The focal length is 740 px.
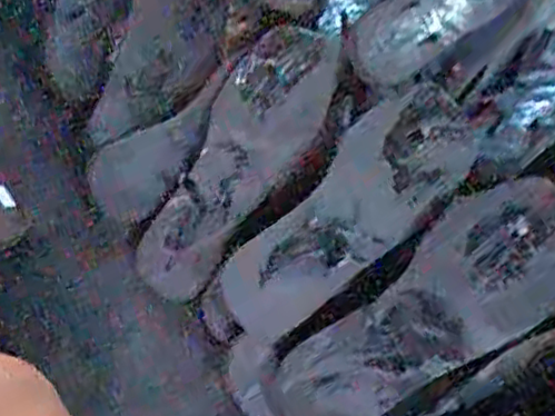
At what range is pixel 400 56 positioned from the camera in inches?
24.96

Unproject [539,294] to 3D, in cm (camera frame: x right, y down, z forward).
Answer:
(17.6, 5.8, 52.6)

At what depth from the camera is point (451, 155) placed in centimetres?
59.8

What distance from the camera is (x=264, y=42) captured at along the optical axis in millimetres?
636

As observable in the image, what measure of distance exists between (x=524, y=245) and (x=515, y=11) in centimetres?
22.2

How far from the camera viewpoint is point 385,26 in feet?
2.119

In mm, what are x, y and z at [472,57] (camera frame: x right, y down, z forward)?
(160, -125, 633)

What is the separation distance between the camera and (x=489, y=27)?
25.28 inches

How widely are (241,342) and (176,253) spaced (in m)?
0.080

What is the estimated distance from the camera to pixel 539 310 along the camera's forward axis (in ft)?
1.714

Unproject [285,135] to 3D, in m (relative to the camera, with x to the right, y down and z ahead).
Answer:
(0.006, -0.059, 0.601)

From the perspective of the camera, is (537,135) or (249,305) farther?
(537,135)

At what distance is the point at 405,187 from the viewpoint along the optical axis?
1.908ft

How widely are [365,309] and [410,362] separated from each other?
45 millimetres

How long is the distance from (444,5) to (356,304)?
10.99 inches

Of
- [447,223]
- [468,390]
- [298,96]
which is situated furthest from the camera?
[298,96]

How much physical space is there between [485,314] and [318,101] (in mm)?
213

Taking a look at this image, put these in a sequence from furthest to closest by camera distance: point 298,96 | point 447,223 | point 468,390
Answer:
point 298,96 → point 447,223 → point 468,390

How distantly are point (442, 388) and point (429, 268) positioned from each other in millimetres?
83

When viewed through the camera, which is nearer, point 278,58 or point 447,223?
point 447,223

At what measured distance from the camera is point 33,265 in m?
0.516

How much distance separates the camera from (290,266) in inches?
21.23

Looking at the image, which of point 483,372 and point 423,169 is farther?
point 423,169
